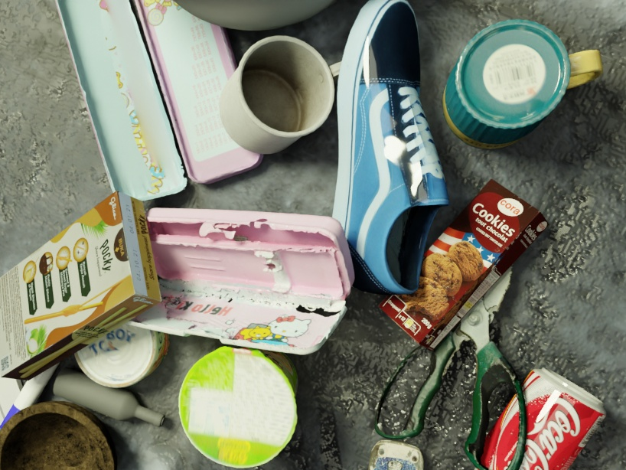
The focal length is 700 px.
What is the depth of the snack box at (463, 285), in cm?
59.1
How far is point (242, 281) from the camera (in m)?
0.542
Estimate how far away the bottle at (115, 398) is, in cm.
69.0
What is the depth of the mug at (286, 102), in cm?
60.2
